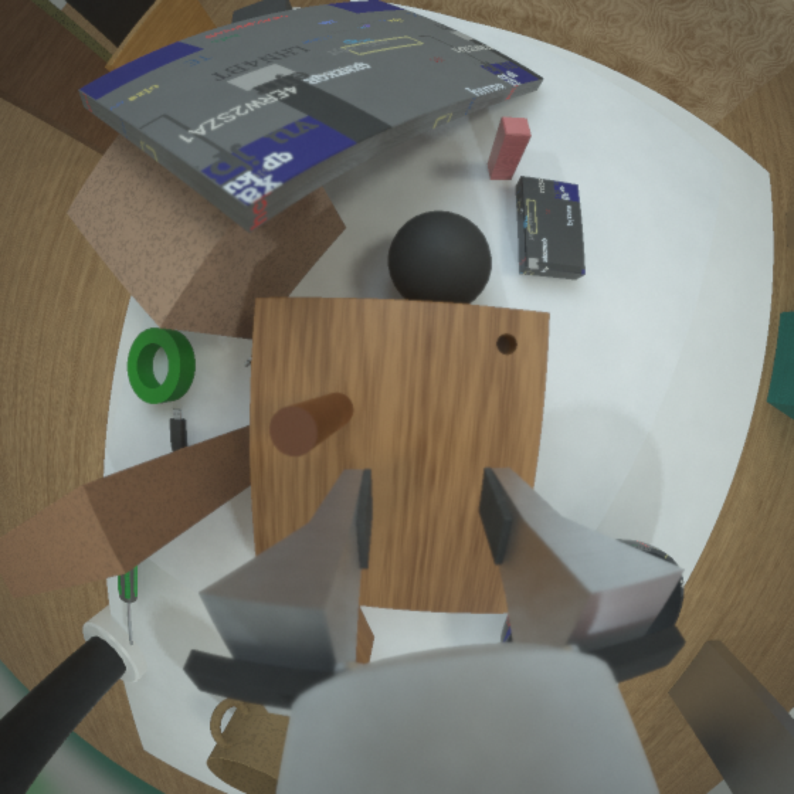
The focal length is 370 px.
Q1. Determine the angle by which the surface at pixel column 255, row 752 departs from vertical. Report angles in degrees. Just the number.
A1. 0

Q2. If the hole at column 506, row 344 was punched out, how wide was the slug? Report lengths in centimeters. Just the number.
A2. 0.9

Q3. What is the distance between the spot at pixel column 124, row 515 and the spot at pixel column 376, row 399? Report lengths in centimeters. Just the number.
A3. 11.4

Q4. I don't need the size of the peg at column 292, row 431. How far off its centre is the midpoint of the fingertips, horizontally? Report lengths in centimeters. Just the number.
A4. 4.5

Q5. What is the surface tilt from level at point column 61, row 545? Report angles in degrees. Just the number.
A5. 0

